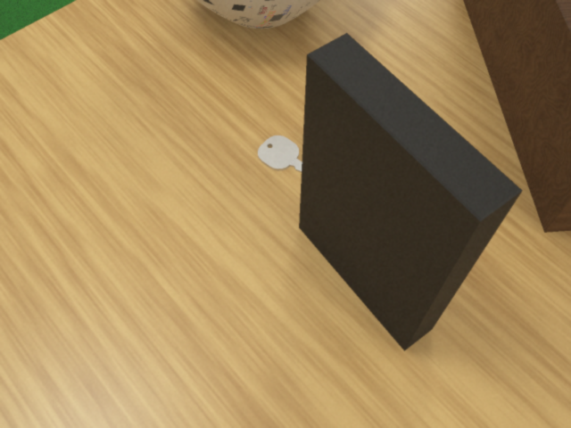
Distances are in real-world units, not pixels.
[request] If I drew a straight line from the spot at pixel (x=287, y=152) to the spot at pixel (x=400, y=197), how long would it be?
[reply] 0.177 m.
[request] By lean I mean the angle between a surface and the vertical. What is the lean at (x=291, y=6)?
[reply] 28 deg.
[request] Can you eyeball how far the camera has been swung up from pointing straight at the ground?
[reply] 30 deg.
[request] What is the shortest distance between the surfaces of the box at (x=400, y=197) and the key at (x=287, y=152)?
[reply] 0.021 m.
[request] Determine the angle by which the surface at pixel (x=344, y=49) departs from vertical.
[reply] 90 deg.
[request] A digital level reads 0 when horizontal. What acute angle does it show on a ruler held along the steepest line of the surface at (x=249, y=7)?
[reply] 65 deg.
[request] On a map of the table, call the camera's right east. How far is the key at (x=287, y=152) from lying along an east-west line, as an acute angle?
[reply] 40 deg.
